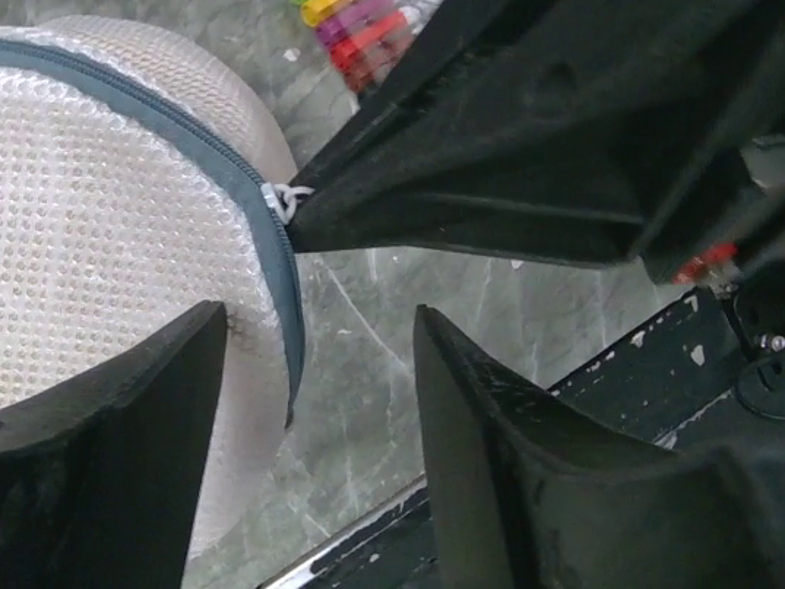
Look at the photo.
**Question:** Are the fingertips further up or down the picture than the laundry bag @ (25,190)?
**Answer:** The fingertips are further down in the picture.

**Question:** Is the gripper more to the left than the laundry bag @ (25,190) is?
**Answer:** no

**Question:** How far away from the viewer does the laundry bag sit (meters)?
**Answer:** That's 0.145 m.

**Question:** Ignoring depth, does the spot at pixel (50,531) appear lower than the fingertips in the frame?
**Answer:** Yes.

